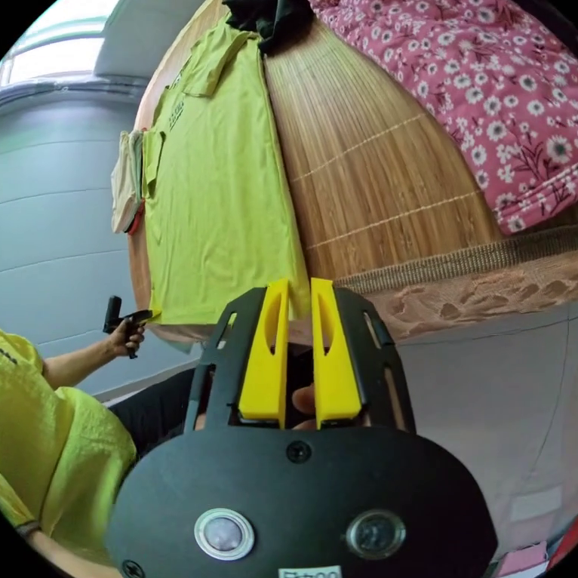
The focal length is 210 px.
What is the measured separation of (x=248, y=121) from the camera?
0.20m

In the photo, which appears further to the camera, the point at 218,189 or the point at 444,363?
the point at 444,363

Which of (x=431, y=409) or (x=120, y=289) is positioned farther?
(x=120, y=289)

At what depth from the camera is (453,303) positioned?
0.12 meters

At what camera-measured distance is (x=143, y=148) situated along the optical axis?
533 mm

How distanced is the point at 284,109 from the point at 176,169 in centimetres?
29.4

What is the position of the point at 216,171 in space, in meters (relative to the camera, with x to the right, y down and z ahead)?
(-0.097, -0.153, 0.245)

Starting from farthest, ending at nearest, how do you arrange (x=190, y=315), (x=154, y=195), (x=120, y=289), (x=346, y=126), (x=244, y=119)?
(x=120, y=289), (x=154, y=195), (x=190, y=315), (x=244, y=119), (x=346, y=126)

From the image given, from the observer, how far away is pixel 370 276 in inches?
5.33

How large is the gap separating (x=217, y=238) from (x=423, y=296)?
23.4 centimetres

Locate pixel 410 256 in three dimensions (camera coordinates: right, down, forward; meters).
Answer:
(0.074, -0.021, 0.115)

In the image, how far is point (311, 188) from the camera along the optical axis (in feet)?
0.52

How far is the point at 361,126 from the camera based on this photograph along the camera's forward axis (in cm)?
12.2

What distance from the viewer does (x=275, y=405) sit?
0.197 feet

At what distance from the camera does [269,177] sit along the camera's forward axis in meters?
0.18

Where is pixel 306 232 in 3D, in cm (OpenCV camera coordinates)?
(1.4, -4.5, 16.6)

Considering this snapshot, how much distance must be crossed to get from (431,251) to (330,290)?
0.07 metres

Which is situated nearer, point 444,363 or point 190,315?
point 190,315

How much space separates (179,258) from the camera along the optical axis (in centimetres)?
35.7

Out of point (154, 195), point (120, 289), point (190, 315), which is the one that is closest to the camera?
point (190, 315)

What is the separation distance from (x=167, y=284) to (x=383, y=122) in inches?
19.07

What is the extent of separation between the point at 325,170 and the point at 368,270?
85 mm

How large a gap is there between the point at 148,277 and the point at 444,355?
0.99 meters
